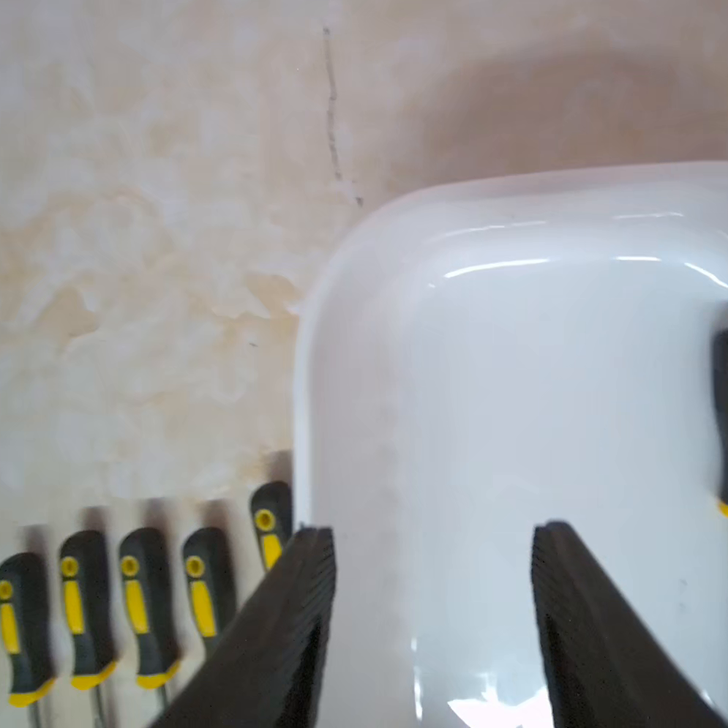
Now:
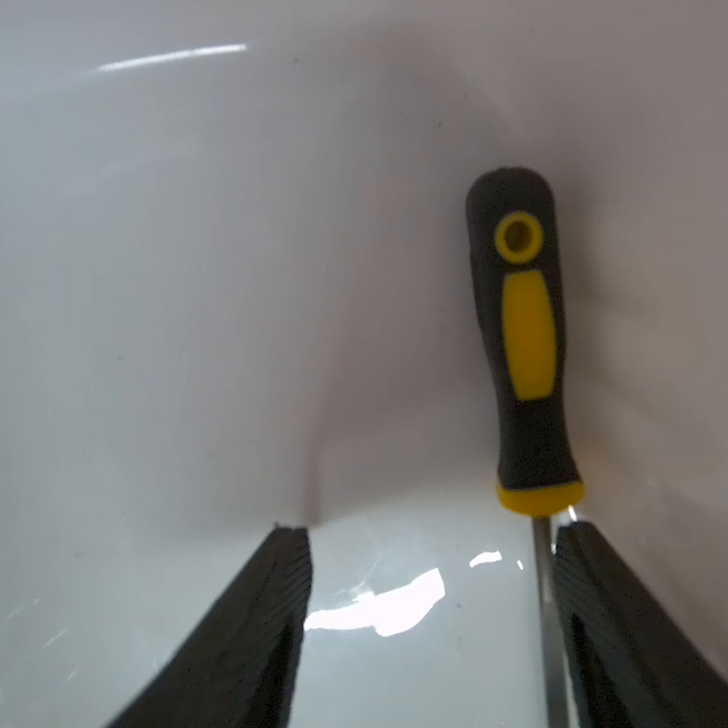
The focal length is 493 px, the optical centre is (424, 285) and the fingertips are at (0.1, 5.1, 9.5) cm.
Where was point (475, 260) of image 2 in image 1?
[717, 374]
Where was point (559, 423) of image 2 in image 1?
out of view
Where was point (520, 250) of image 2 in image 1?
out of view
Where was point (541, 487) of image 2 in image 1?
out of view
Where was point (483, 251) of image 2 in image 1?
[724, 369]
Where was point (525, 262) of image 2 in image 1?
out of view
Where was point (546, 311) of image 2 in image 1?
out of view
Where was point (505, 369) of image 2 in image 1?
out of view
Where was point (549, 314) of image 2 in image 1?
out of view
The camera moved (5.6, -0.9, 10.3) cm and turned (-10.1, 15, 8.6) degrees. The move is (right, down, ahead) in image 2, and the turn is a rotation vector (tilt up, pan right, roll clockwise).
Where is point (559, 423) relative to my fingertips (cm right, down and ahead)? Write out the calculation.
In image 1: out of view, so can't triangulate
Estimated depth ≈ 9.4 cm
Right of the camera ≈ 2.6 cm
Down from the camera ≈ 2.4 cm
From the fingertips = (right, down, depth) - fingertips = (2.6, 2.4, 9.4) - (0.1, 5.1, 9.5) = (2.5, -2.7, -0.1) cm
Between the fingers? no
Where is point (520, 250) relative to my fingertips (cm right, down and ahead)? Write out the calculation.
In image 1: out of view, so can't triangulate
Estimated depth ≈ 8.8 cm
Right of the camera = (x - centre x) × depth / focal length = (520 - 424) × 8.8 / 493 = 1.7 cm
Down from the camera = (y - centre y) × depth / focal length = (250 - 285) × 8.8 / 493 = -0.6 cm
From the fingertips = (right, down, depth) - fingertips = (1.7, -0.6, 8.8) - (0.1, 5.1, 9.5) = (1.6, -5.7, -0.7) cm
Between the fingers? no
